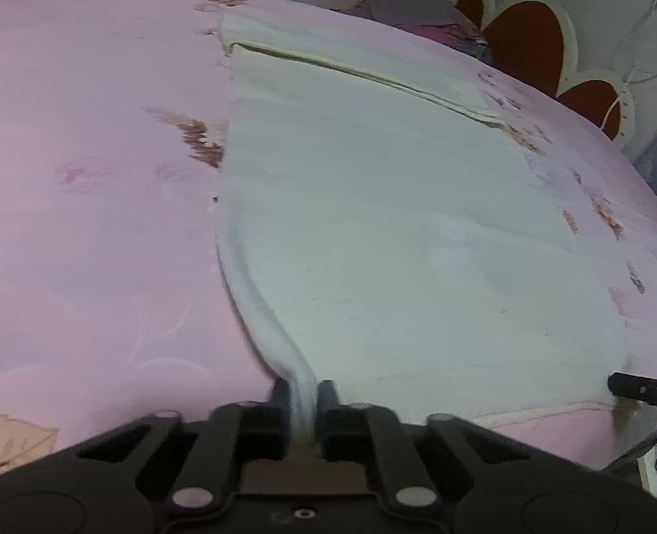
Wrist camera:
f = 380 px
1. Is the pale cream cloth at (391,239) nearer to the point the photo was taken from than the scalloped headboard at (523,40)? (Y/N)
Y.
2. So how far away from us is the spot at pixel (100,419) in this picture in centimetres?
11.4
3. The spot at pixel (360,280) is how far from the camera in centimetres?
20.1
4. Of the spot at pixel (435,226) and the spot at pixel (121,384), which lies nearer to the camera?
spot at pixel (121,384)
